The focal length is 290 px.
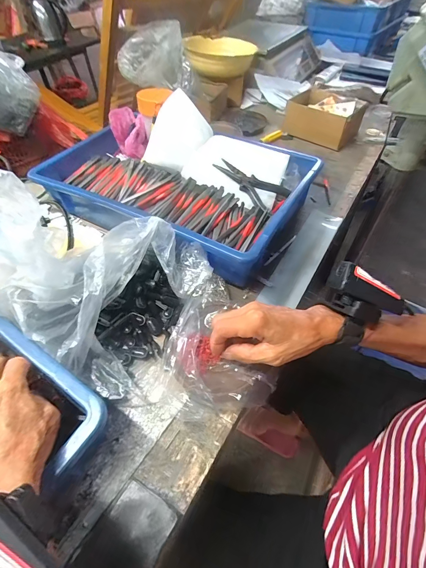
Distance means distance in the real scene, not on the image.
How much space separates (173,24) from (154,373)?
2.426 ft

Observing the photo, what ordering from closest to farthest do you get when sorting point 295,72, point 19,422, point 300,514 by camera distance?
1. point 19,422
2. point 300,514
3. point 295,72

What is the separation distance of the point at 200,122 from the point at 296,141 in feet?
0.909

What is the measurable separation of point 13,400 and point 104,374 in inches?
4.28

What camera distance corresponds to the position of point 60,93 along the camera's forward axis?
209.0 centimetres

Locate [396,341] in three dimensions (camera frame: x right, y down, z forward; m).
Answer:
(0.193, 0.060, 0.309)

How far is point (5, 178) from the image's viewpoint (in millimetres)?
249

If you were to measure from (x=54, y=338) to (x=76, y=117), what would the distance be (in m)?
1.121

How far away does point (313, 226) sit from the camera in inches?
19.64

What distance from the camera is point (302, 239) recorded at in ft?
1.568

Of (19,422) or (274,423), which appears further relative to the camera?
(274,423)

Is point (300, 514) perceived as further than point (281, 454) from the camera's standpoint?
No

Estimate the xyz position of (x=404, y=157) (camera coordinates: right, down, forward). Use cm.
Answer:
(36.8, -24.3, 56.7)

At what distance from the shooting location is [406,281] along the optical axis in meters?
1.224

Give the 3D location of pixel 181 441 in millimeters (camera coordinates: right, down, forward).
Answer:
(-33, 164, 307)

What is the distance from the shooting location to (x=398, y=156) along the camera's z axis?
1.877 feet

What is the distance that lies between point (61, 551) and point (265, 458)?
69.8 cm

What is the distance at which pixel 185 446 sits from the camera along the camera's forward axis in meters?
0.304

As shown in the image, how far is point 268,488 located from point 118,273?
77.2 centimetres

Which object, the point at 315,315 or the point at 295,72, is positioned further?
the point at 295,72

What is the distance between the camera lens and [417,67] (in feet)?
1.347

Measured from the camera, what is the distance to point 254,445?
850 millimetres

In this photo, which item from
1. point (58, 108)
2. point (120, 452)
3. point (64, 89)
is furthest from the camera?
point (64, 89)
